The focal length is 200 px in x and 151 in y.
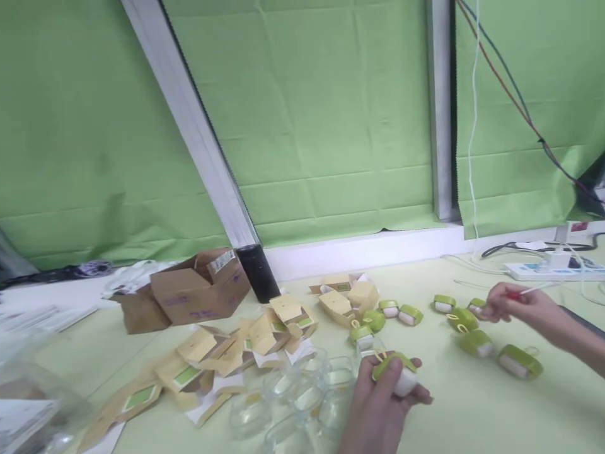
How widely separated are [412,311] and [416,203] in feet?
1.715

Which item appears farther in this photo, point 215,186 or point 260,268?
point 215,186

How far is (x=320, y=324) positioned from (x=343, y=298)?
94 millimetres

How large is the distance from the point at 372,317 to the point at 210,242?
2.223 ft

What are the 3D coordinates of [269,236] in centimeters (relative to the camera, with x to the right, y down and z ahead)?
(-11.7, 4.8, 81.4)

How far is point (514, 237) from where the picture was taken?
631 mm

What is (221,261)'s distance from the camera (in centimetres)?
61.3

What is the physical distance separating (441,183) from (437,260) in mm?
369

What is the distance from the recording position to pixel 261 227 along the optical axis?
0.804 metres

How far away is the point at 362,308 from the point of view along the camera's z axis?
0.440 m

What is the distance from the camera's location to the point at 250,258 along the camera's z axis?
59.2 centimetres

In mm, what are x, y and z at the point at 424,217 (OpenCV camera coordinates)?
(465, -48, 693)

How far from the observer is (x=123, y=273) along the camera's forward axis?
0.668 meters

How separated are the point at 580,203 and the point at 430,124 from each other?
25.61 inches

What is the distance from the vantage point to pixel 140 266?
2.302ft

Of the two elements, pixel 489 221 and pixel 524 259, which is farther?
pixel 489 221

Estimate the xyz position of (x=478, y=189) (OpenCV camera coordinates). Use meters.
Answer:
(0.661, -0.188, 0.641)

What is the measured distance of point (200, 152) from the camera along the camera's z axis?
0.678m

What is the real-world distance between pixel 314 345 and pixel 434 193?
0.712m

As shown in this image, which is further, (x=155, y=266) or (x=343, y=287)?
(x=155, y=266)

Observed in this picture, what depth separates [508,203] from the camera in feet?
2.029
